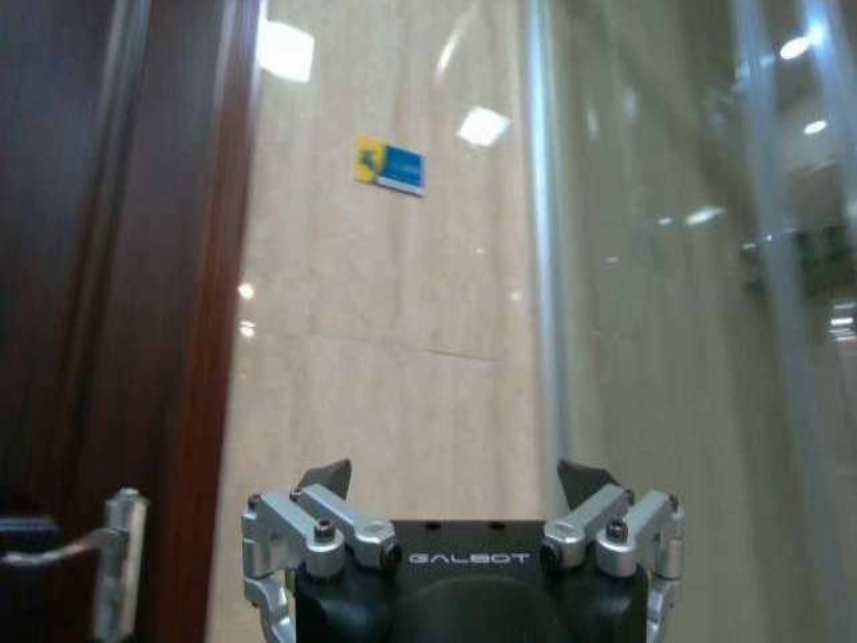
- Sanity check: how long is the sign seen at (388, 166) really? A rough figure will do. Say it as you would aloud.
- One hundred sixteen millimetres.
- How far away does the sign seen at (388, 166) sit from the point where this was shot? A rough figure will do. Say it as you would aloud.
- Seven hundred forty-two millimetres.
